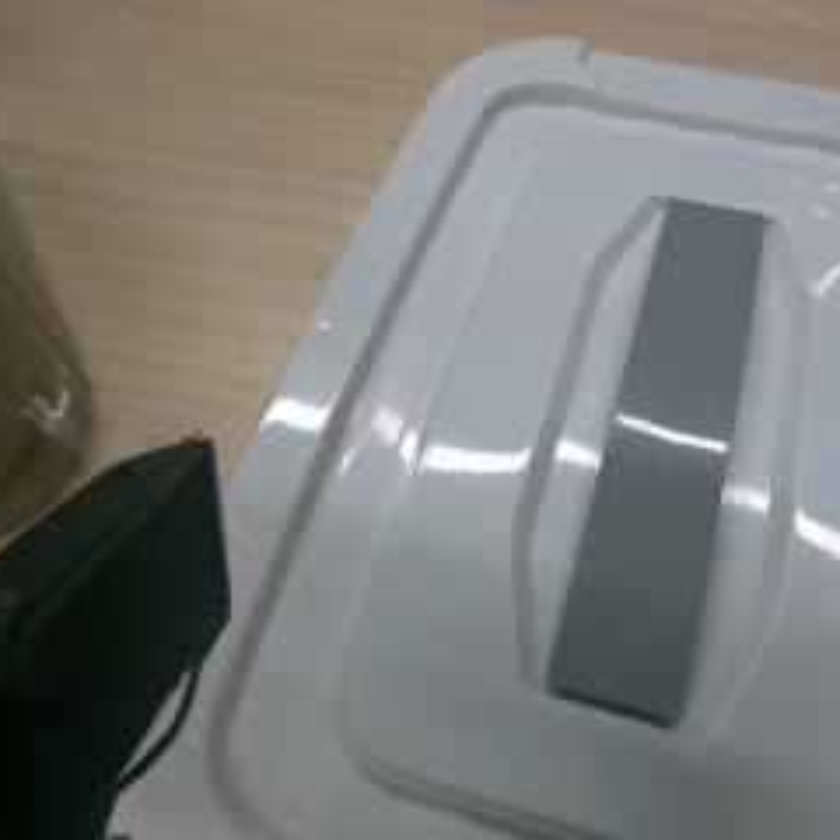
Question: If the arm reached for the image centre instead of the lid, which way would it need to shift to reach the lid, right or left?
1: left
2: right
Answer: 2

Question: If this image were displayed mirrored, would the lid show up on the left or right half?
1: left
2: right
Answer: 1

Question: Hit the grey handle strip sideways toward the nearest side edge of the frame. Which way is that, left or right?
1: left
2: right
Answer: 2

